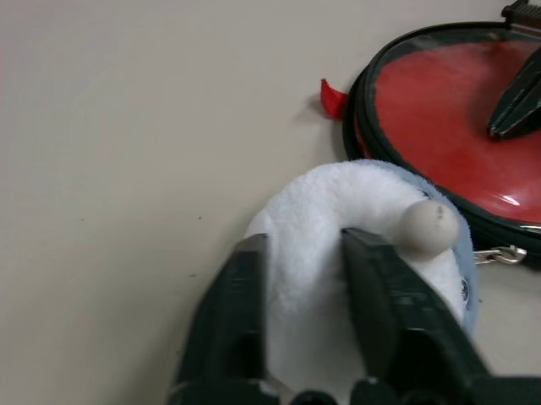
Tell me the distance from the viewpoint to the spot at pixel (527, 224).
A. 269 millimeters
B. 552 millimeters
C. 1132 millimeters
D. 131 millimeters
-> D
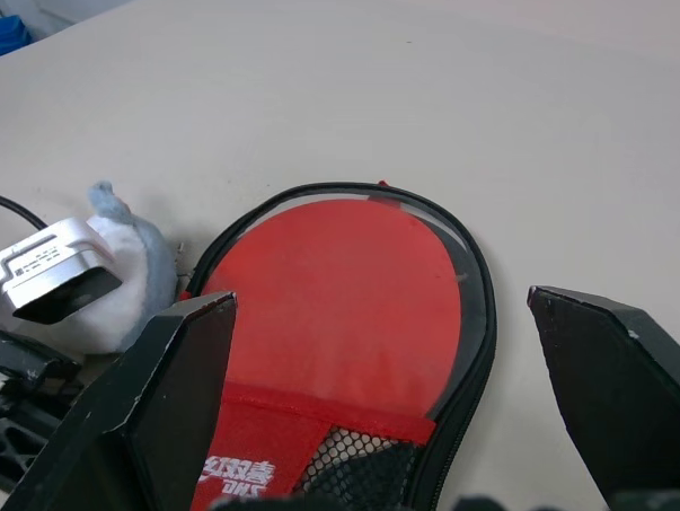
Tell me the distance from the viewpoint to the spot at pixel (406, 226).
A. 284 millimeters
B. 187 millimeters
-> A
